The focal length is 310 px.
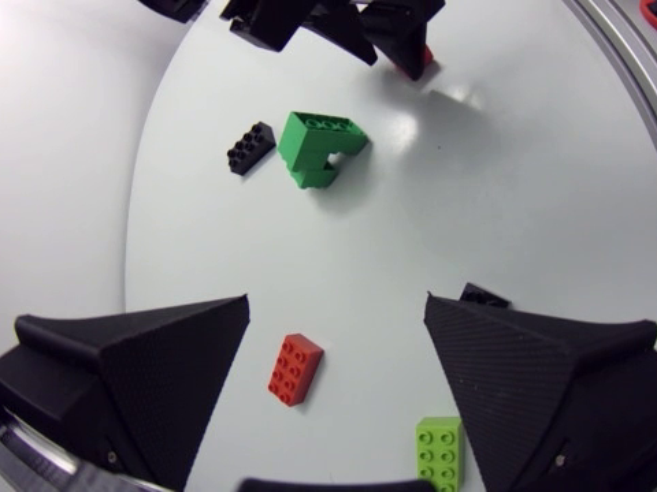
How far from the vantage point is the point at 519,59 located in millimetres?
183

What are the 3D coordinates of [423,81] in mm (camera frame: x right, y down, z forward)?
(83, -143, 235)

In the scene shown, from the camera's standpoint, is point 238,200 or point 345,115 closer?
point 345,115

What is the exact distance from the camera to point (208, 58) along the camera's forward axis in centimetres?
51.1

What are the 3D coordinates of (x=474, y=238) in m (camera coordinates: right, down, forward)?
(0.102, -0.004, 0.201)

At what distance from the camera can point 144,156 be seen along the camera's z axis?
636mm

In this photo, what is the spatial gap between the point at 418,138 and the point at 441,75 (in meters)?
0.064

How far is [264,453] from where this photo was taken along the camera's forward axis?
0.295 meters

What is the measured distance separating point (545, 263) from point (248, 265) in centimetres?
28.5

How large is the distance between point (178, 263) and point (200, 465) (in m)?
0.331

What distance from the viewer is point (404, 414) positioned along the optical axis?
0.213 meters

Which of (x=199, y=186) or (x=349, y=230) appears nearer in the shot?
(x=349, y=230)

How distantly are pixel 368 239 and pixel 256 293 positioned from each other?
0.142 m

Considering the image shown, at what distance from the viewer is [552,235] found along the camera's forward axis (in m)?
0.167

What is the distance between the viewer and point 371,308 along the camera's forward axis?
0.799ft

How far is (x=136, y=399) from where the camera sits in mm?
50

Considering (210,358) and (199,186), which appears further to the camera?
(199,186)
